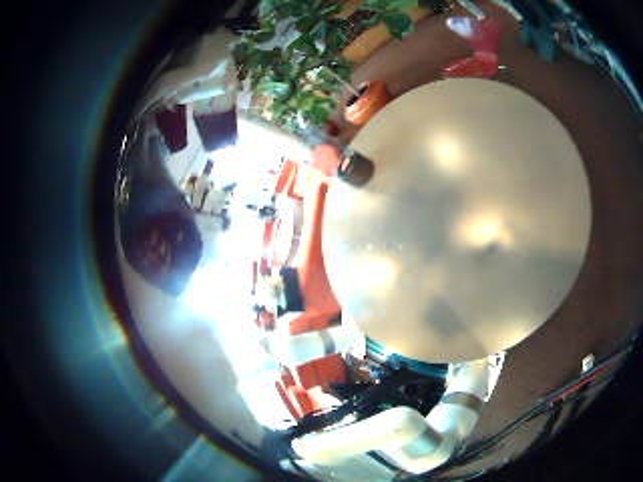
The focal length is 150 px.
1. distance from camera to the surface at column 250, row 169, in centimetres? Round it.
378
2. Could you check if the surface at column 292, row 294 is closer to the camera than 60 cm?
no
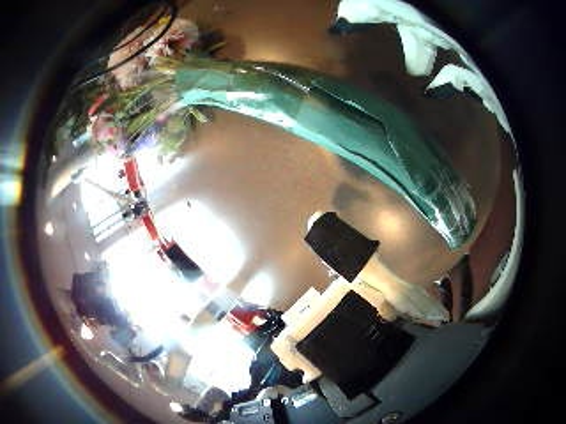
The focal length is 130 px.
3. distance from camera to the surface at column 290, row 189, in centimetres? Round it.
12
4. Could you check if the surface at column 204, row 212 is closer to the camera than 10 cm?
no
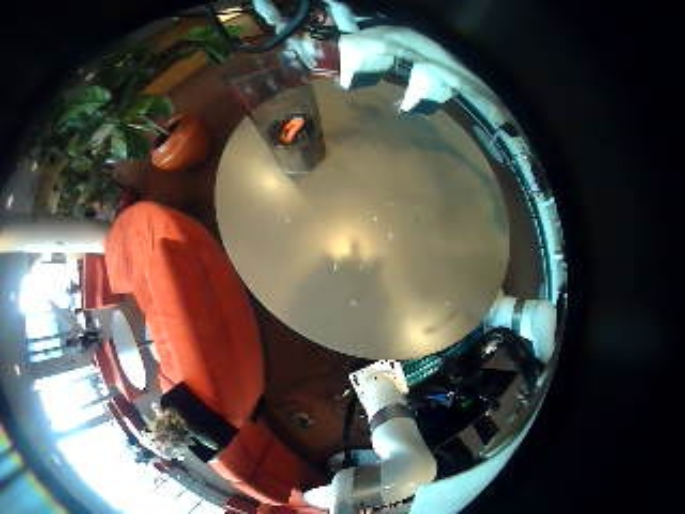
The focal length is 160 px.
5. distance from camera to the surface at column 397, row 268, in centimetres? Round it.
27
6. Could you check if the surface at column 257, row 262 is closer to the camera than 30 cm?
no
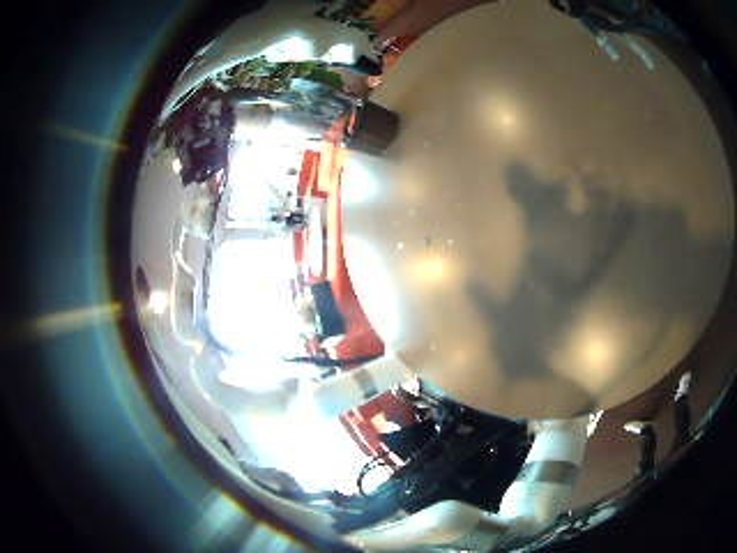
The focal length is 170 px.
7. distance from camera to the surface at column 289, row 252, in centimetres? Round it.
369
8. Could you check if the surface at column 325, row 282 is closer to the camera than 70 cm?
no
